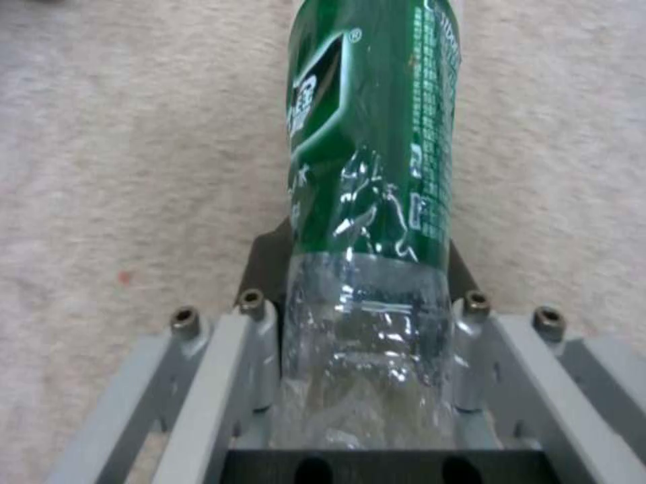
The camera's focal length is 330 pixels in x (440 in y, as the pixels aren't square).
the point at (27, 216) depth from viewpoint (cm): 16.5
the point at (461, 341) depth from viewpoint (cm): 8.7
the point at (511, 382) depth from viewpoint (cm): 7.0
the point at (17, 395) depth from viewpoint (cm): 15.0
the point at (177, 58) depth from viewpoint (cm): 18.4
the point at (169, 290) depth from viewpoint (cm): 16.7
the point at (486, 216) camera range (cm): 16.3
